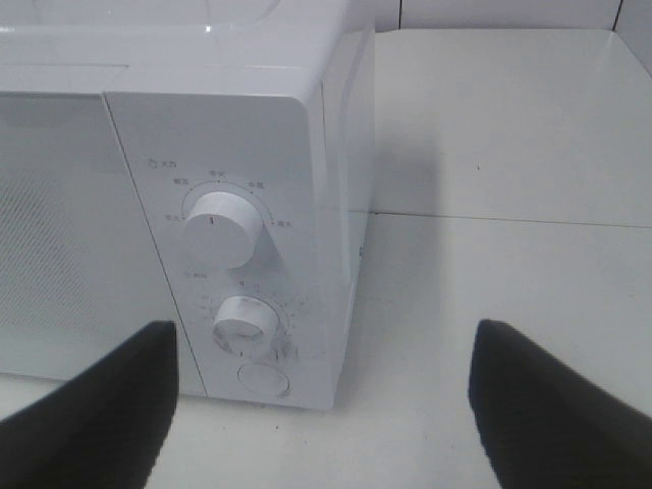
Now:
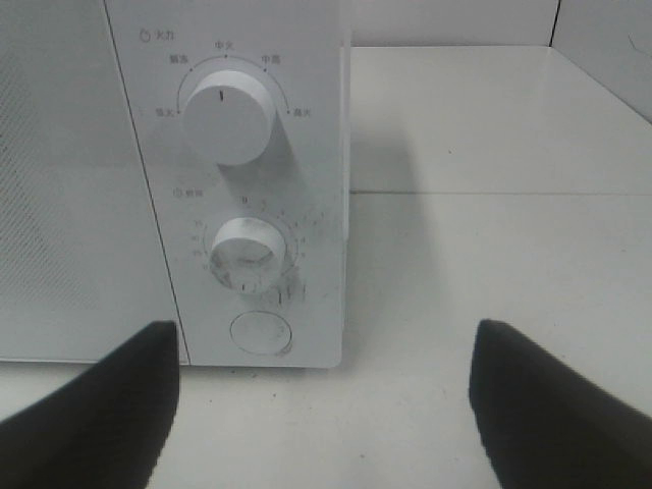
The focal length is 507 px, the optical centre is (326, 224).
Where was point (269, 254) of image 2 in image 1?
[260, 332]
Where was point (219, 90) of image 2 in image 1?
[209, 216]
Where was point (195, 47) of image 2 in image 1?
[193, 174]
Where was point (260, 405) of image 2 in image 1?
[263, 436]
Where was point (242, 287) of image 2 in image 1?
[241, 354]
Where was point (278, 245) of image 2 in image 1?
[269, 323]
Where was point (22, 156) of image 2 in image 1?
[63, 240]
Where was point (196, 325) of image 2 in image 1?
[209, 368]
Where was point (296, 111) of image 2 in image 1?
[280, 223]
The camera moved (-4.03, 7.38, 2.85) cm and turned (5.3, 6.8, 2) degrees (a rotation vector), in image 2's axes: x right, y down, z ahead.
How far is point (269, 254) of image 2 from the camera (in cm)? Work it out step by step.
Match in image 1: (260, 332)
Lens distortion: small
Corrected for the turn = (260, 332) rotated by (-5.3, -6.8, -2) degrees = (200, 389)
Shift in y = 389 − 254 = 135 px
Pixels from centre = 389 − 224 = 165 px
Depth = (focal length × move down − pixels from centre × move ahead) ÷ shift = (507 × 7.38 − 165 × 2.85) ÷ 135 = (3741.66 − 470.25) ÷ 135 = 3271.41 ÷ 135 = 24.2 cm
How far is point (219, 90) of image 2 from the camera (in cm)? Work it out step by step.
Match in image 1: (209, 216)
Lens distortion: small
Corrected for the turn = (209, 216) rotated by (-5.3, -6.8, -2) degrees = (144, 269)
Shift in y = 269 − 90 = 179 px
Pixels from centre = 269 − 224 = 45 px
Depth = (focal length × move down − pixels from centre × move ahead) ÷ shift = (507 × 7.38 − 45 × 2.85) ÷ 179 = (3741.66 − 128.25) ÷ 179 = 3613.41 ÷ 179 = 20.2 cm
